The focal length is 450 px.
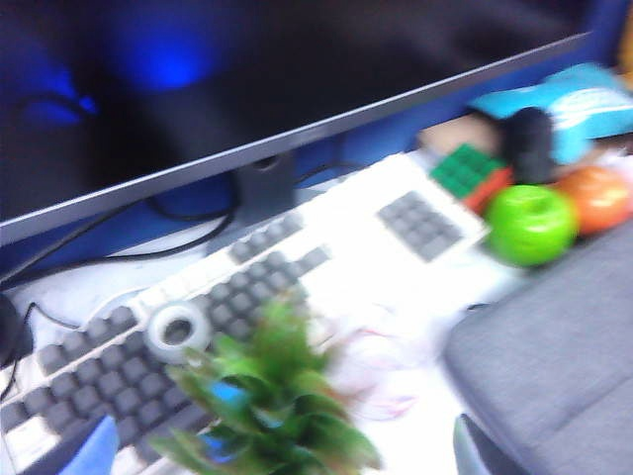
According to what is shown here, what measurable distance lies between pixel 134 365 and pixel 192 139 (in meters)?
0.180

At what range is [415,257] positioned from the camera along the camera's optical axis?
1.393 feet

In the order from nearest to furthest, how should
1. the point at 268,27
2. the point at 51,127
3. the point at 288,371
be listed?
1. the point at 288,371
2. the point at 51,127
3. the point at 268,27

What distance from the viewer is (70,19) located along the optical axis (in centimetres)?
21.4

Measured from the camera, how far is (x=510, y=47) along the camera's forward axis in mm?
388

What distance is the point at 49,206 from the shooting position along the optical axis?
265mm

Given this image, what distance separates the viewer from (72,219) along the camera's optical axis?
0.906ft

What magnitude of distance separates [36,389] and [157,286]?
11.2 centimetres

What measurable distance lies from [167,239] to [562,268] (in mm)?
398

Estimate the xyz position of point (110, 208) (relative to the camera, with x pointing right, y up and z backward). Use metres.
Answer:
(-0.135, 0.019, -0.285)

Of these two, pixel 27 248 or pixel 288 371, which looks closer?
pixel 288 371

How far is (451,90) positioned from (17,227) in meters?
0.332

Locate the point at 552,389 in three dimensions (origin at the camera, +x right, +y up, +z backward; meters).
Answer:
(0.172, -0.114, -0.342)

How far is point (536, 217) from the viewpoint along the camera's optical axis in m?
0.424

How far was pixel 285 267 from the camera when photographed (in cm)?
40.2

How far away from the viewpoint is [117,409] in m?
0.326

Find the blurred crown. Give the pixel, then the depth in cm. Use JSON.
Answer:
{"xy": [278, 396], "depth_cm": 16.8}

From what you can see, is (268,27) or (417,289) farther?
(417,289)
